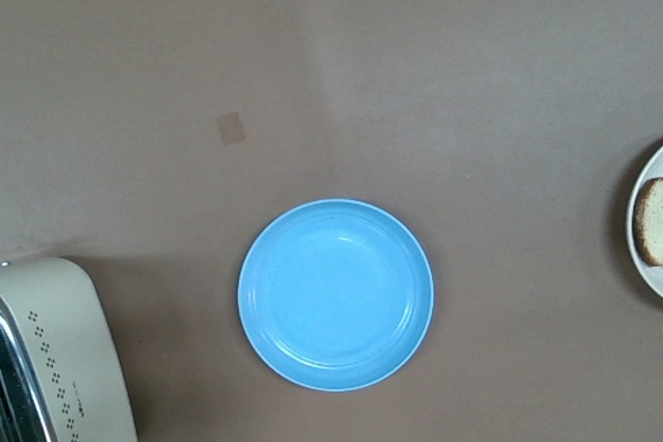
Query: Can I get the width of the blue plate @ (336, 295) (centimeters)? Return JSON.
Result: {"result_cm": 20.0}
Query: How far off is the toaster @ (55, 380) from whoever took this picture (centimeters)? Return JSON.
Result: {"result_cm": 41.6}
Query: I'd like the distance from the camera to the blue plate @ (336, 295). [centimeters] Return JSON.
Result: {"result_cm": 54.9}
